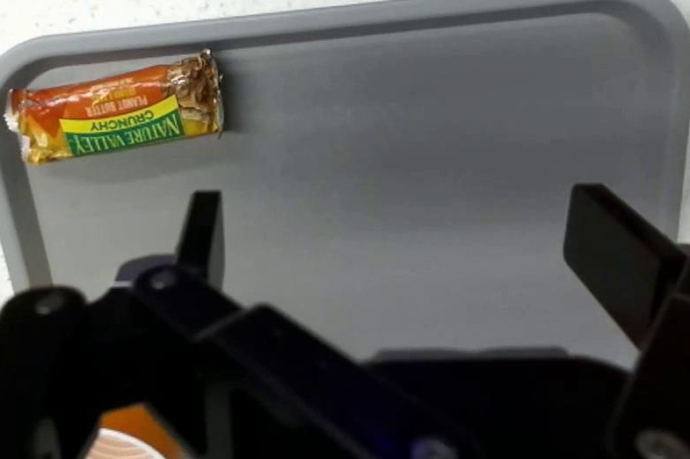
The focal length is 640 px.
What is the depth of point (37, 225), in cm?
40.5
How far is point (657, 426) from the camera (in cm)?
7.1
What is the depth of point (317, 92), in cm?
38.1
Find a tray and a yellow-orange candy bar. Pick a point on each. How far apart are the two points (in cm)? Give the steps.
Tray: at (427, 110), depth ≈ 38.4 cm
Yellow-orange candy bar: at (153, 105), depth ≈ 35.8 cm
Offset across the image ≈ 15.9 cm
Depth offset = 38.4 - 35.8 = 2.6 cm
Total distance = sqrt(offset across the image^2 + depth offset^2) = sqrt(15.9^2 + 2.6^2) = 16.1 cm
